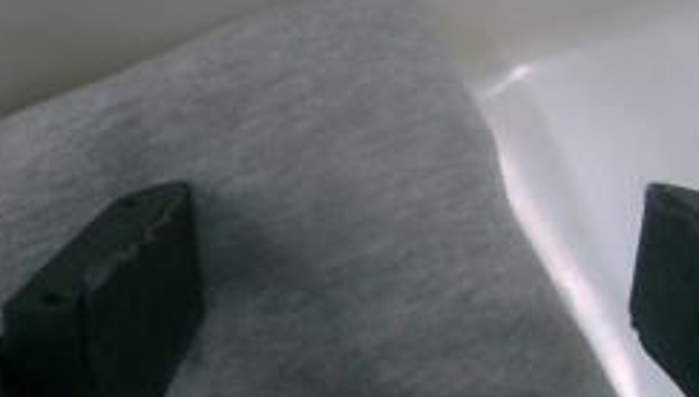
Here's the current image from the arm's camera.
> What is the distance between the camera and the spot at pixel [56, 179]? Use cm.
11.6 cm.
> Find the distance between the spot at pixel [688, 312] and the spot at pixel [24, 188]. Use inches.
4.4 in.
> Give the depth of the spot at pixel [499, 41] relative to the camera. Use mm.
158 mm.
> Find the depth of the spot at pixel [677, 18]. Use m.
0.155 m.
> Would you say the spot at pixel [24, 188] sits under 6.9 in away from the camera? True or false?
True.
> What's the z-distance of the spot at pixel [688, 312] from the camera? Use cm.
8.4 cm.
